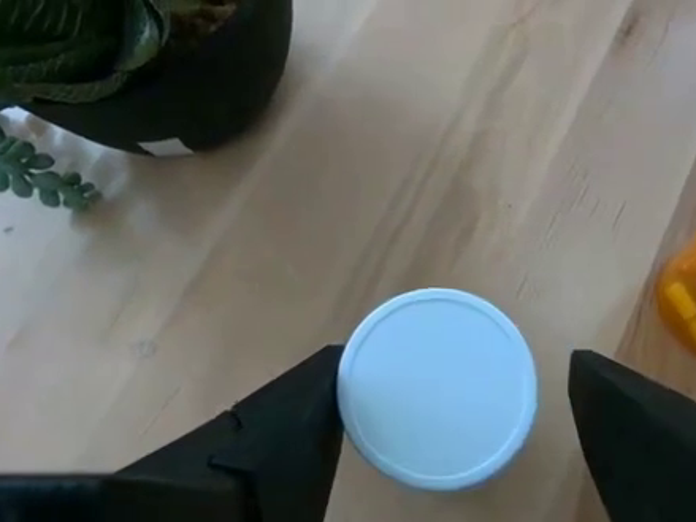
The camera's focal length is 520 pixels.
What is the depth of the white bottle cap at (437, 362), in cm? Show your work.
Real size ≈ 3.6 cm
Opposite edges: (437, 289), (437, 489)
Size in the image = 489 - 289 = 200 px
Depth = focal length · real size / size in the image = 520 · 3.6 / 200 = 9.4 cm
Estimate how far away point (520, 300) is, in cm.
16.4
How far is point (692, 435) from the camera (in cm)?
6.9
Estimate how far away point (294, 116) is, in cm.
19.0
